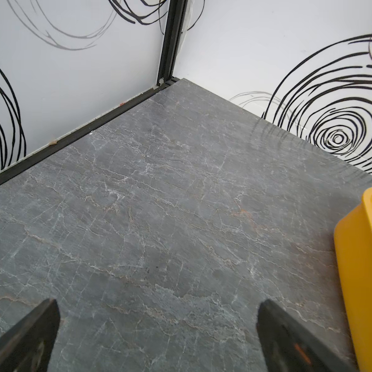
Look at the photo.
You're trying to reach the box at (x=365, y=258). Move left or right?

Right for the box at (x=365, y=258).

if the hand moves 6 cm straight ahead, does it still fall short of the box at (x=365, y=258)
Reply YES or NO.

YES.

